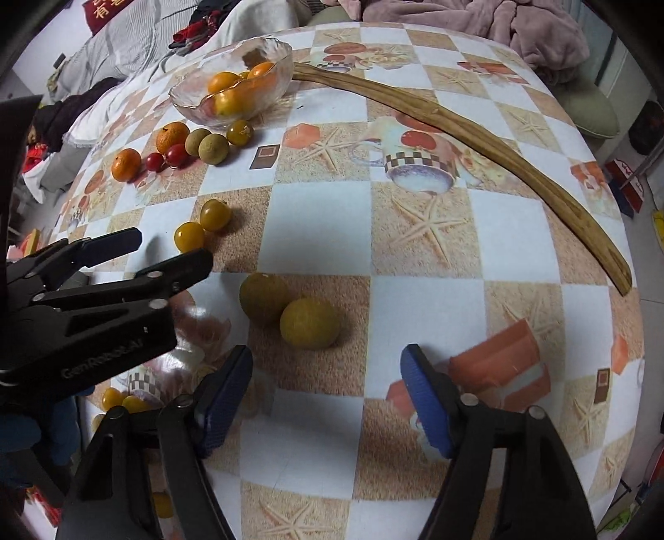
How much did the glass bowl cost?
I can't tell the bowl's price from the photo.

Say how far the spot at 172,320 is from the long curved wooden stick at 485,145. Tell me briefly.
About 21.4 cm apart.

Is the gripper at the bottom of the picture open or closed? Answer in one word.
Open

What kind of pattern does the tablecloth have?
It has a checkered pattern of white and sandy-brown squares, some printed with starfish and cups.

